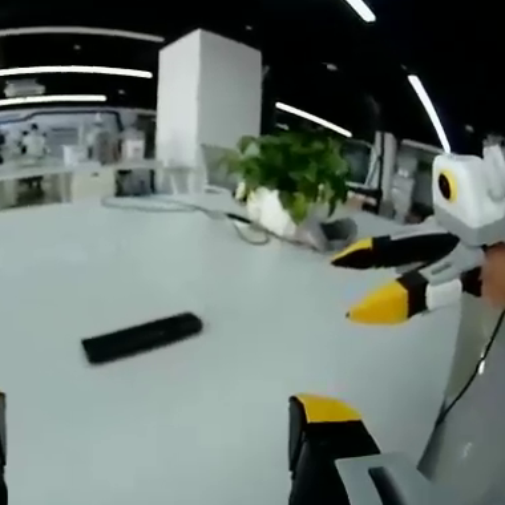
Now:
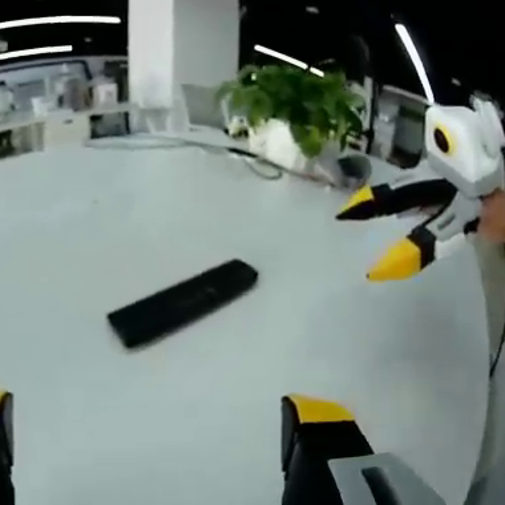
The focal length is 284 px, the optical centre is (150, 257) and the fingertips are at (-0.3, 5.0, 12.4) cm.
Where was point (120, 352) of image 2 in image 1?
[86, 367]
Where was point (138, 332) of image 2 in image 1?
[103, 355]
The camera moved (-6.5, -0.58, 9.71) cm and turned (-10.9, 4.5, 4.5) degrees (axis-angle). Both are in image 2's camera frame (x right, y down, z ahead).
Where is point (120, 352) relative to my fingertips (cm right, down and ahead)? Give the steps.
In image 1: (86, 367)
Lens distortion: too large to triangulate
Estimated depth ≈ 20.9 cm
Right of the camera ≈ -2.4 cm
Down from the camera ≈ 7.3 cm
From the fingertips = (right, down, depth) - fingertips = (-2.4, 7.3, 20.9) - (-0.3, 5.0, 12.4) = (-2.1, 2.3, 8.5) cm
Between the fingers? no
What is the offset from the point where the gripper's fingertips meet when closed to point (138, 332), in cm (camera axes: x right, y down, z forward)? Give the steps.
In image 1: (103, 355)
Lens distortion: too large to triangulate
Estimated depth ≈ 21.2 cm
Right of the camera ≈ -0.9 cm
Down from the camera ≈ 5.8 cm
From the fingertips = (right, down, depth) - fingertips = (-0.9, 5.8, 21.2) - (-0.3, 5.0, 12.4) = (-0.6, 0.8, 8.8) cm
Between the fingers? no
